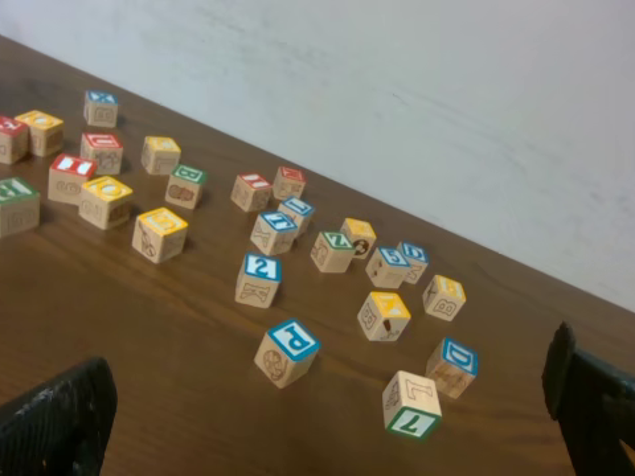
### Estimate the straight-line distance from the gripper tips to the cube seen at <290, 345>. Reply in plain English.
Distance is 0.201 metres.

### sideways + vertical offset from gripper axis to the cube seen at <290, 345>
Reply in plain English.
It's 0.025 metres to the left and 0.117 metres down in the gripper's frame.

